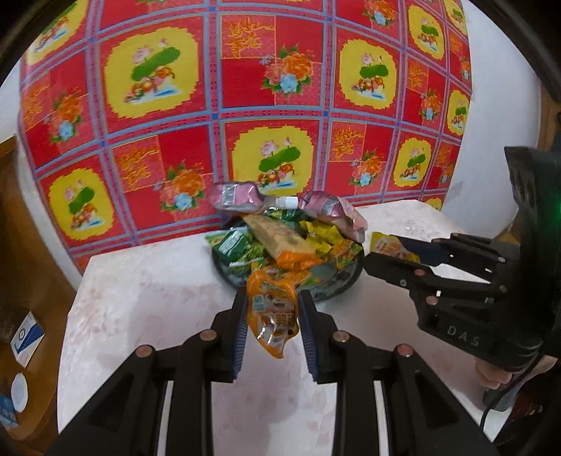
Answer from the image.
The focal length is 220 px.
I want the depth gap: how far behind the yellow snack pouch at (387, 246) is the marble table at (147, 298)? -> 46 mm
The beige cracker pack at (281, 239) from the marble table at (147, 298), distance? -> 156 mm
closer one? the spot at pixel (319, 217) / the spot at pixel (397, 179) -> the spot at pixel (319, 217)
What depth would a depth sensor at the camera report for the beige cracker pack at (281, 239)? -> 194 mm
what is distance of the dark round plate at (337, 288) to the camera -> 200 mm
Depth check: is the orange snack pouch at (272, 312) in front of the spot at pixel (257, 255) from the camera's point of view? -> yes
Which lies at a shorter distance from the camera: the spot at pixel (314, 111) or the spot at pixel (373, 132)? -> the spot at pixel (314, 111)
